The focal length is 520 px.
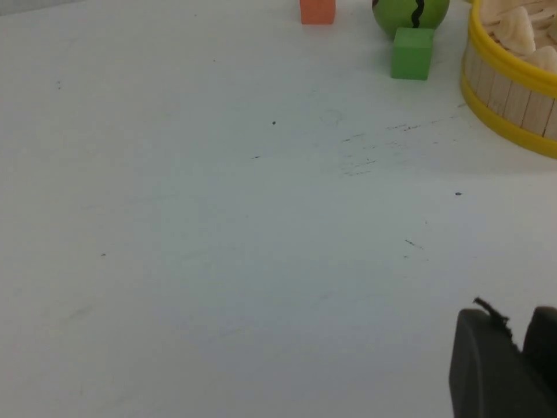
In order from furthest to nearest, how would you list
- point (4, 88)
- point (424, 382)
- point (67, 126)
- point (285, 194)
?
point (4, 88), point (67, 126), point (285, 194), point (424, 382)

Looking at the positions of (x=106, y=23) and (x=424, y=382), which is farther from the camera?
(x=106, y=23)

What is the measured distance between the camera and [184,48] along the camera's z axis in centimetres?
58.8

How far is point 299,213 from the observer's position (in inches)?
15.77

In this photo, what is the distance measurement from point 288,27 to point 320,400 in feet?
1.420

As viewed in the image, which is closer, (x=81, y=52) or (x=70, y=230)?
(x=70, y=230)

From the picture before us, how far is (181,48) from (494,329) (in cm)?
55.0

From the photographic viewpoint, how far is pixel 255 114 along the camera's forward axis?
19.40 inches

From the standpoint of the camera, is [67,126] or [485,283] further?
[67,126]

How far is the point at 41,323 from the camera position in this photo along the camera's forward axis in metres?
0.360

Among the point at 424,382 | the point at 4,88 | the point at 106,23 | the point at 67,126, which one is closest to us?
the point at 424,382

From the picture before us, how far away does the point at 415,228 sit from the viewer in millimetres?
377

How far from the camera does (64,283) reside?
1.252 ft

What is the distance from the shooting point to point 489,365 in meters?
0.086

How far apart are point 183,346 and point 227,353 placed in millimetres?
29

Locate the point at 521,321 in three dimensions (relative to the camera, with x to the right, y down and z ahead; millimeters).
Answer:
(150, 69, 317)

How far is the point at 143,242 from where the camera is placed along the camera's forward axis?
0.399m

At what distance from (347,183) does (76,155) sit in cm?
24.4

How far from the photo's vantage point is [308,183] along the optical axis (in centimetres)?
42.2

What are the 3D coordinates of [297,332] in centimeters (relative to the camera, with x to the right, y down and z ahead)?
(1.2, 7.8, 33.1)

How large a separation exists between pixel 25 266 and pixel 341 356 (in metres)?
0.243

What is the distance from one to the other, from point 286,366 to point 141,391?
0.288ft

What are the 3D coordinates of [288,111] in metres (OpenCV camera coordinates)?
(0.009, -0.091, 0.490)
